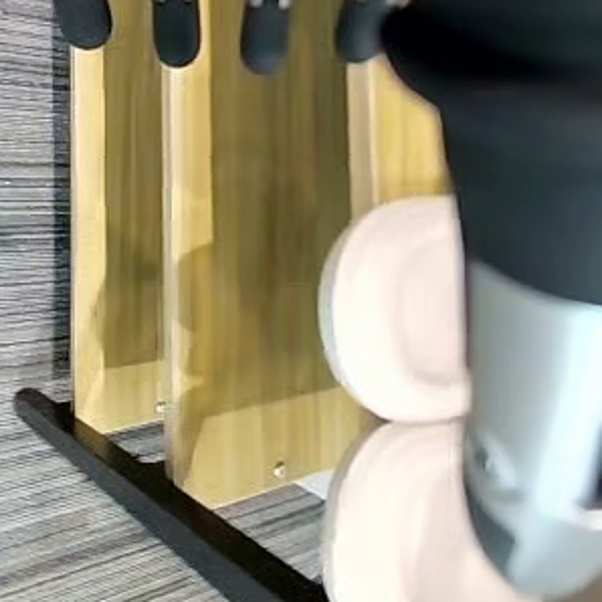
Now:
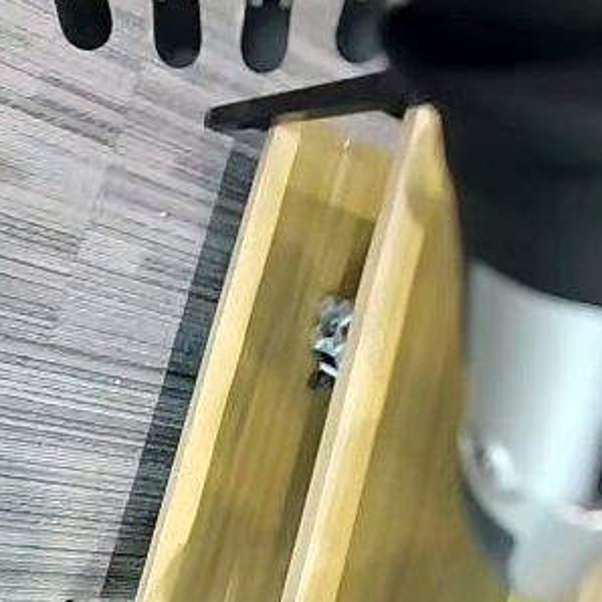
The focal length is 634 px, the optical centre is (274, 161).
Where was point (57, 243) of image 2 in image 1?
out of view
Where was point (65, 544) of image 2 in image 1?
[2, 339]
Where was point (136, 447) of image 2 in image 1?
[45, 239]
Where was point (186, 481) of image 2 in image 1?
[92, 237]
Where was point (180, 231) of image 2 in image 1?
[24, 26]
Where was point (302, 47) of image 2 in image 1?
out of view
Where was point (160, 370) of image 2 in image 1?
[45, 165]
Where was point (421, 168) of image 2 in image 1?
out of view
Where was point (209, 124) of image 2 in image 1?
out of view
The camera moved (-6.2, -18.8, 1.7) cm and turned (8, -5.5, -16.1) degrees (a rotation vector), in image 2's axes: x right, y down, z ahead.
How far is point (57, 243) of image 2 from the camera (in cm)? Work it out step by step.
Match in image 1: out of view, so can't triangulate
Depth ~ 64.2 cm
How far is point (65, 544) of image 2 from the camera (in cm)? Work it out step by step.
Match in image 1: (2, 339)
Lens distortion: small
Without the rotation = (2, 339) rotated by (-8, 5.5, 16.1) degrees = (11, 353)
Parallax in y = 353 - 544 = -191 px
Pixels from centre = 353 - 161 = 192 px
Depth = (focal length * move down - pixels from centre * move ahead) / parallax = (634 * (-18.8) - 192 * 1.7) / (-191) = (-11919.2 - 326.4) / (-191) = -12245.6 / (-191) = 64.1 cm
